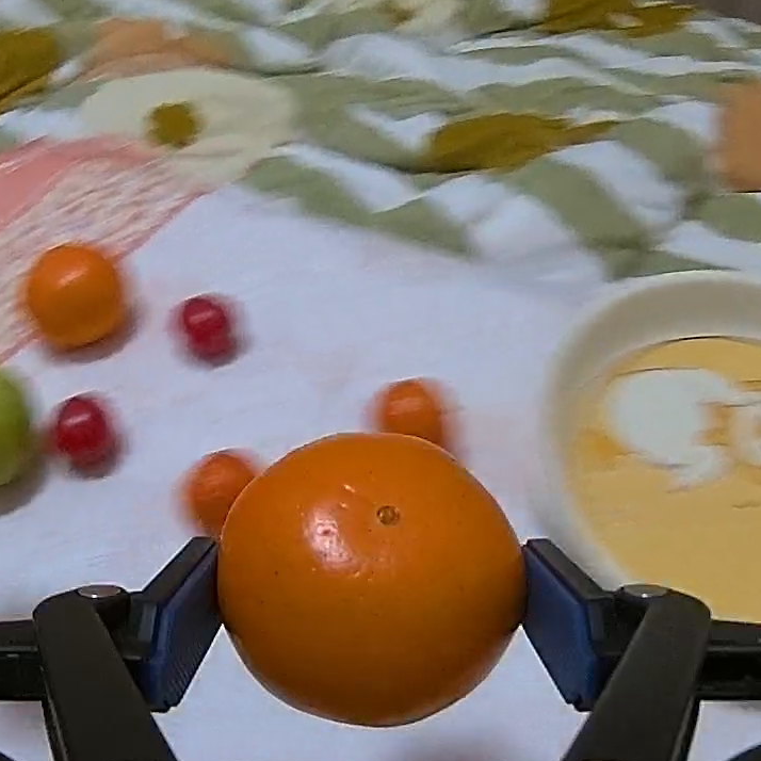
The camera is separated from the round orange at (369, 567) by 11.6 cm.
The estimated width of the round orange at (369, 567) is 5.0 cm.
